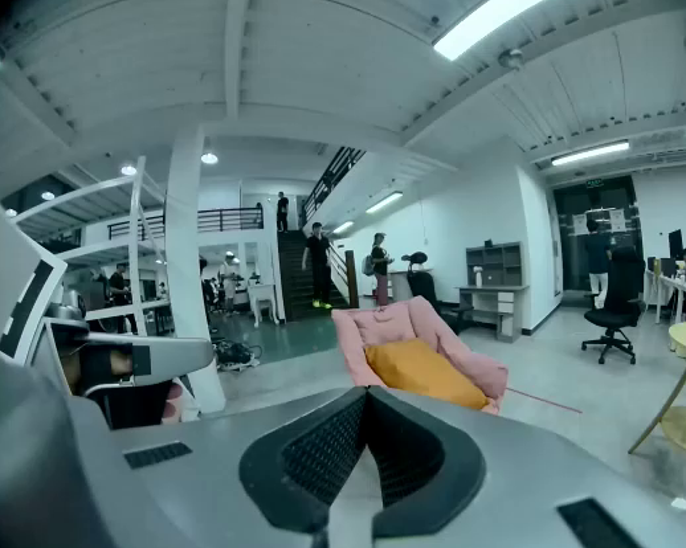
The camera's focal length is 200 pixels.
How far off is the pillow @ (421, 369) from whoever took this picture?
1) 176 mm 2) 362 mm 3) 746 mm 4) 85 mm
3
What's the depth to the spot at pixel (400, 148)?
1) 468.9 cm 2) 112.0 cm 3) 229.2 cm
3
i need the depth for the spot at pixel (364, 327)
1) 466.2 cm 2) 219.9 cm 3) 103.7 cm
3
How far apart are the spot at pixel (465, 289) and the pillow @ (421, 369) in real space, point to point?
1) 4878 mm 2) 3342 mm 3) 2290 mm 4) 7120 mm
3
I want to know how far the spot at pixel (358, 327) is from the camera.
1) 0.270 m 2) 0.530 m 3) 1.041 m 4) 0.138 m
3
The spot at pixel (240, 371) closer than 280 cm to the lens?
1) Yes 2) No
1
